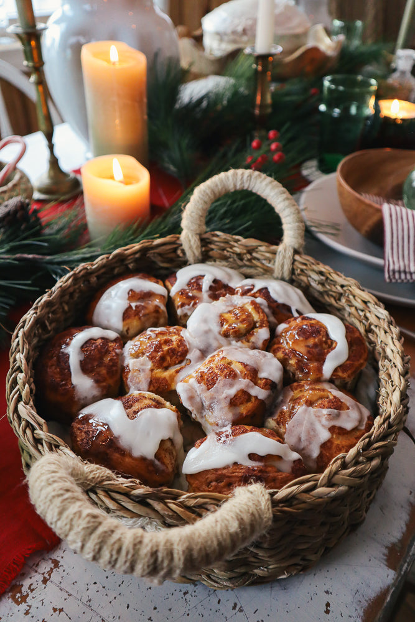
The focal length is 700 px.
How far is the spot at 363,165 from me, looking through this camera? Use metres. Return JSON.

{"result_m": 0.84}

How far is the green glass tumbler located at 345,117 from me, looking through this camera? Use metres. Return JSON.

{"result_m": 0.94}

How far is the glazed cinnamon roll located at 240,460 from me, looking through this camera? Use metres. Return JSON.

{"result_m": 0.49}

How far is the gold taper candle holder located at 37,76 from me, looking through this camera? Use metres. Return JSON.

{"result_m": 0.84}

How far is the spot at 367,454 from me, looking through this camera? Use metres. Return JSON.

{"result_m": 0.48}

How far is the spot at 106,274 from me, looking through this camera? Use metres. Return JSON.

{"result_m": 0.65}

